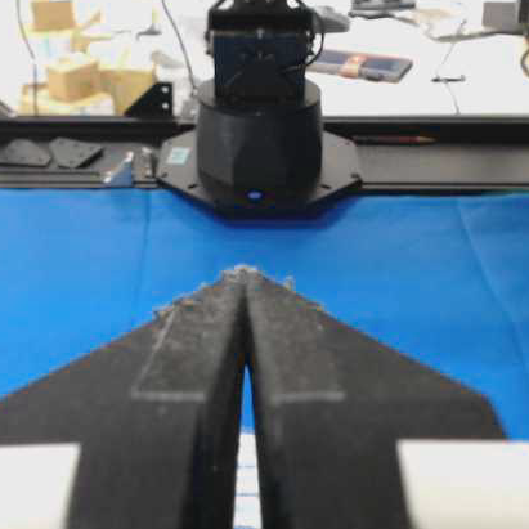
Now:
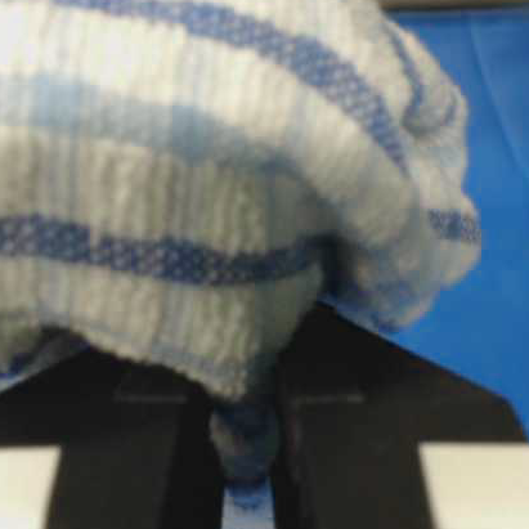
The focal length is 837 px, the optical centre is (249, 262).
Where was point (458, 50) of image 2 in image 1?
[449, 221]
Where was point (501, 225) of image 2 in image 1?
[481, 338]
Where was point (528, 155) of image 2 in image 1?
[504, 292]
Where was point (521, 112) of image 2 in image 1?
[499, 264]
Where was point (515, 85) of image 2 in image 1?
[494, 246]
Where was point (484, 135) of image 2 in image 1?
[468, 278]
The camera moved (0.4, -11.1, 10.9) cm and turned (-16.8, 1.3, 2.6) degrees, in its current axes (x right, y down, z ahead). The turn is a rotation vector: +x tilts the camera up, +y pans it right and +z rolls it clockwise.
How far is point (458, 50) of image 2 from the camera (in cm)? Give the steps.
Same point in image 1: (449, 221)
Lens distortion: small
Without the rotation = (449, 221) rotated by (16.8, -1.3, -2.6) degrees = (433, -45)
Shift in y = -45 - 50 = -95 px
Pixels from centre = -45 - 262 = -307 px
Depth = (focal length · move down - pixels from centre · move ahead) / shift = (837 · (-11.1) - (-307) · 10.9) / (-95) = (-9290.7 - (-3346.3)) / (-95) = -5944.4 / (-95) = 62.6 cm
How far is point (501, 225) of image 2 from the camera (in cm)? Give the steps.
Same point in image 1: (481, 338)
Lens distortion: small
Without the rotation = (481, 338) rotated by (16.8, -1.3, -2.6) degrees = (462, 80)
Shift in y = 80 - 225 = -145 px
Pixels from centre = 80 - 262 = -182 px
Depth = (focal length · move down - pixels from centre · move ahead) / shift = (837 · (-11.1) - (-182) · 10.9) / (-145) = (-9290.7 - (-1983.8)) / (-145) = -7306.9 / (-145) = 50.4 cm
